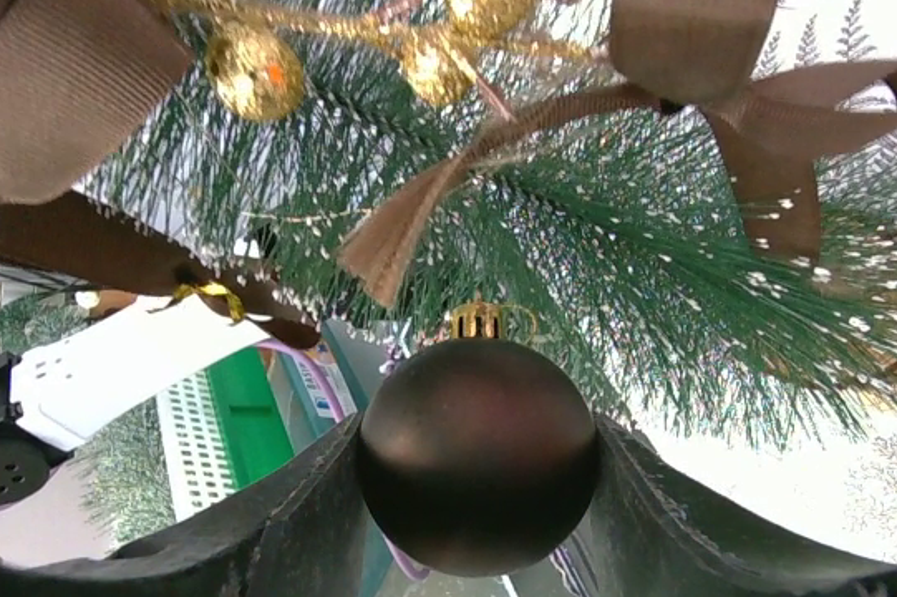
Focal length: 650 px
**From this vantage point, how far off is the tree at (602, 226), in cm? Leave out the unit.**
18.2

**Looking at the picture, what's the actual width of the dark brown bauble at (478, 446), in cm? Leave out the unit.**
4.5

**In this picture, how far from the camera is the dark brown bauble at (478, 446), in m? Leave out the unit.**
0.119

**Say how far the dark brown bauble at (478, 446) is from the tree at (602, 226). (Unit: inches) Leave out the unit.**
3.5

